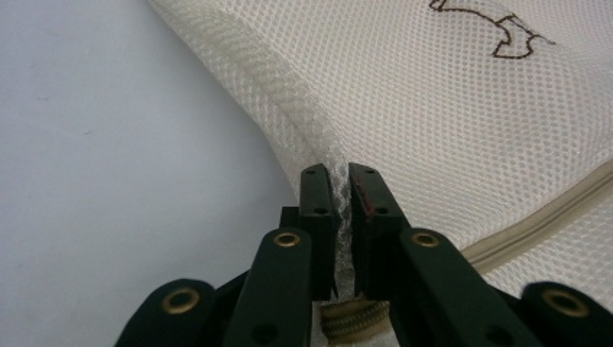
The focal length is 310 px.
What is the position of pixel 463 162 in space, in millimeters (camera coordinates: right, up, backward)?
(82, 6, -164)

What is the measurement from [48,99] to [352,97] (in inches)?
6.05

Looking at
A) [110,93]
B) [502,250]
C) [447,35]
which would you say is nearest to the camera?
[502,250]

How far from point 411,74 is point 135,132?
15.4cm

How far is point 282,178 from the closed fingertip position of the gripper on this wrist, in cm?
3.9

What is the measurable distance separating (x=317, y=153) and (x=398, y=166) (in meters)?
0.058

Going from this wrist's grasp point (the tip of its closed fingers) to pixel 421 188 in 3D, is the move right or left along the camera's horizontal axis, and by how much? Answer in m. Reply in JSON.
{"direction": "right", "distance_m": 0.045}

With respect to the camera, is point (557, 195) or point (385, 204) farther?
point (557, 195)

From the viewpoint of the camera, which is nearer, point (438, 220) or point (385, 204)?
point (385, 204)

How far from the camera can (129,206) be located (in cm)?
13.3

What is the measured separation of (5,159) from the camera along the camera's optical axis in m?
0.136

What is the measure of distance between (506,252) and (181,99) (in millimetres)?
168

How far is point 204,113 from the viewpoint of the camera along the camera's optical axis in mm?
160

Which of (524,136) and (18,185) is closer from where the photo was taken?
(18,185)

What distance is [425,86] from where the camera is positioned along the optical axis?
0.601ft

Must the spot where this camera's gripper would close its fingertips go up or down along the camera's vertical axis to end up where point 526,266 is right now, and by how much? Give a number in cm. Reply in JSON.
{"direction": "down", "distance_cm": 3.1}

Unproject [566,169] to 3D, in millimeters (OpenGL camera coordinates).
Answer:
(132, 2, -158)

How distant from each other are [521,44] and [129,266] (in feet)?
0.802

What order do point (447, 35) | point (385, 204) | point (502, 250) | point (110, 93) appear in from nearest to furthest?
point (385, 204)
point (502, 250)
point (110, 93)
point (447, 35)

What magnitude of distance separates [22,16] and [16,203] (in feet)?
0.399

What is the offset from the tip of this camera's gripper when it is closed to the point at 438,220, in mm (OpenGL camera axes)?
(47, -13, -21)

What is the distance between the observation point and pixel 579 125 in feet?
0.553

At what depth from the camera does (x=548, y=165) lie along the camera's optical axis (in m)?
0.160

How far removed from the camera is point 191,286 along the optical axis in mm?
62

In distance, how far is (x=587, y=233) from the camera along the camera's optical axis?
0.466 feet

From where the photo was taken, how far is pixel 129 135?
0.149 m

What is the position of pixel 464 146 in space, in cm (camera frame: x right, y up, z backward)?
(8.5, 1.5, -16.8)
